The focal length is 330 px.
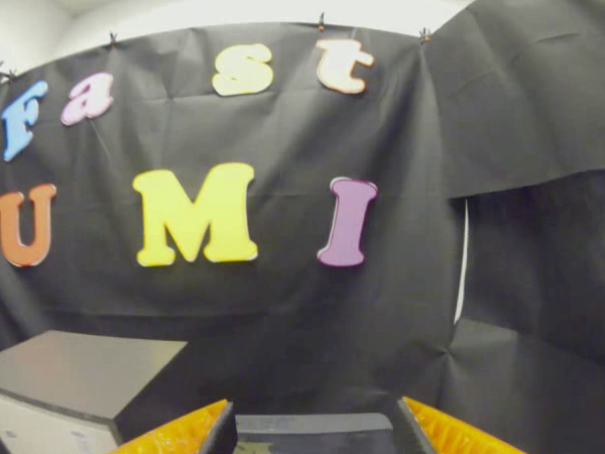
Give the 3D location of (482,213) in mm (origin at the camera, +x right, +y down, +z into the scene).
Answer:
(488, -61, 795)

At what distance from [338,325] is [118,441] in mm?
768

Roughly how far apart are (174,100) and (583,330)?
127.1 centimetres

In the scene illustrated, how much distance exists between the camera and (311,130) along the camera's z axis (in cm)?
92.8

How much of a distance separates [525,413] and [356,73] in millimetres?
1206

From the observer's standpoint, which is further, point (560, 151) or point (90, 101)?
point (90, 101)

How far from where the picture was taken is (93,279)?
863 millimetres

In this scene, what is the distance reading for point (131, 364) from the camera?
45.8cm

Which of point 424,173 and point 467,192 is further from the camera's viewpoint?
point 424,173

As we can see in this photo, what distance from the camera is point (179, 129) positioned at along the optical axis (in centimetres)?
89.9

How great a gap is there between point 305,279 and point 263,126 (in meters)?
0.54

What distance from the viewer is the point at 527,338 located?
23.08 inches

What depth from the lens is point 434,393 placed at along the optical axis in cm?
80.6

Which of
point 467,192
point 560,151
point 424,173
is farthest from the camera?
point 424,173

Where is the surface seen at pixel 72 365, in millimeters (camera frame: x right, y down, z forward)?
(-415, 251, 410)

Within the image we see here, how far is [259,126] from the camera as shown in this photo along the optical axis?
0.92m

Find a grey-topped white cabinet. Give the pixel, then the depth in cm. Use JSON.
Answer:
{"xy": [71, 386], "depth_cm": 33.9}

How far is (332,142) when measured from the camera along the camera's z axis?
940 mm
